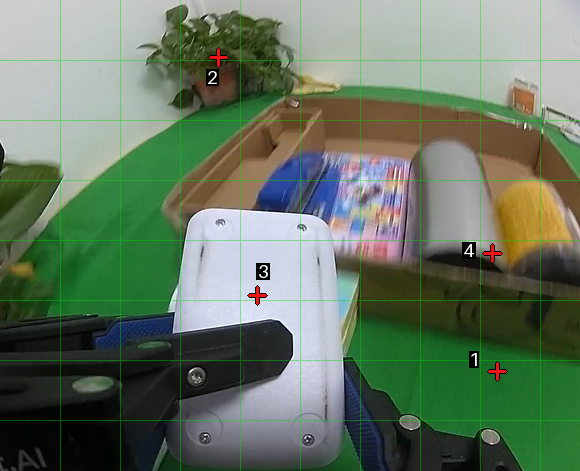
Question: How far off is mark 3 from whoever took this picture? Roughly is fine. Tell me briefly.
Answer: Somewhere near 12 cm.

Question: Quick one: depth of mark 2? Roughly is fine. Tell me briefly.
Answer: About 75 cm from the camera.

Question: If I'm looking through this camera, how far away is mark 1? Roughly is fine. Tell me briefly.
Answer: About 17 cm.

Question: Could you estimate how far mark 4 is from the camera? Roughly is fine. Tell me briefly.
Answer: 17 cm or so.

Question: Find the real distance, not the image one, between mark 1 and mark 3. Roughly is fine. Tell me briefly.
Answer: roughly 20 cm

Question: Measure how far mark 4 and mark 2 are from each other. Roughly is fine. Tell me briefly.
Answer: Around 87 cm, point to point.

